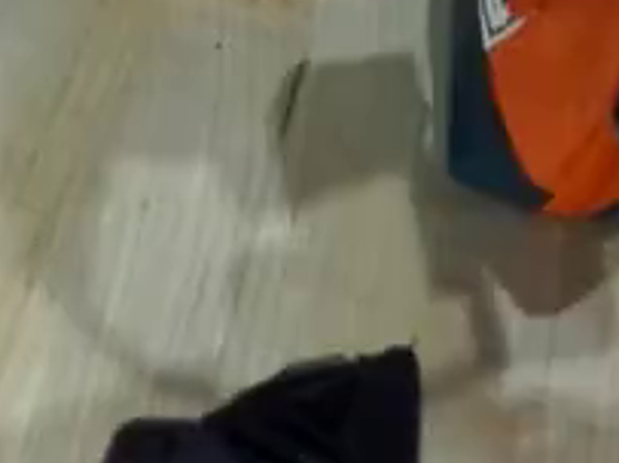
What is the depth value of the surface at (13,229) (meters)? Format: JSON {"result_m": 0.328}
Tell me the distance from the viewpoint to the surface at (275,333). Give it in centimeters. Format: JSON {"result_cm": 31.6}
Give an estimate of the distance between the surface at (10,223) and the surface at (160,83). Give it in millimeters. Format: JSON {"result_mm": 63}
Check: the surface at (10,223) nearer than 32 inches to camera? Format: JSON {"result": true}
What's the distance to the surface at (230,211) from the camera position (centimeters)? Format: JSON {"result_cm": 33.3}
